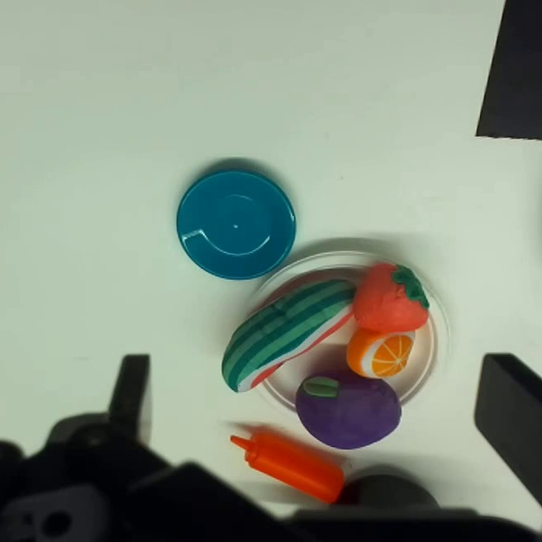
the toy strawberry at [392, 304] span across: 5.2 cm
